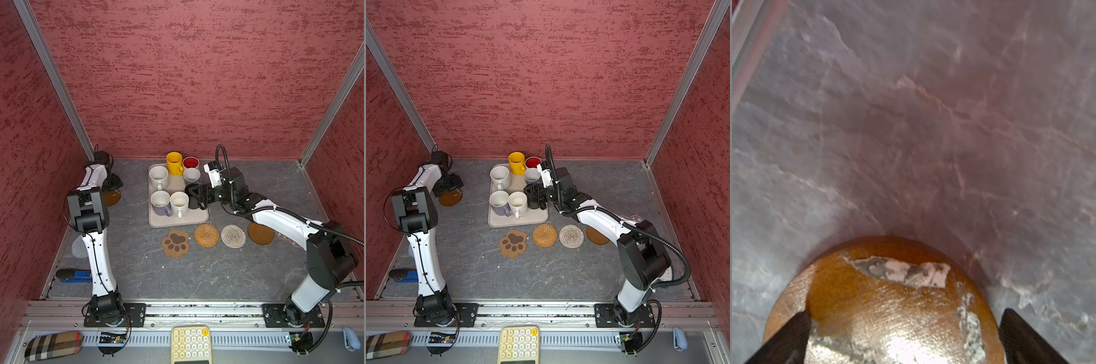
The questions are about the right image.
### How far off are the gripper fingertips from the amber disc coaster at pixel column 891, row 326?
About 0.5 cm.

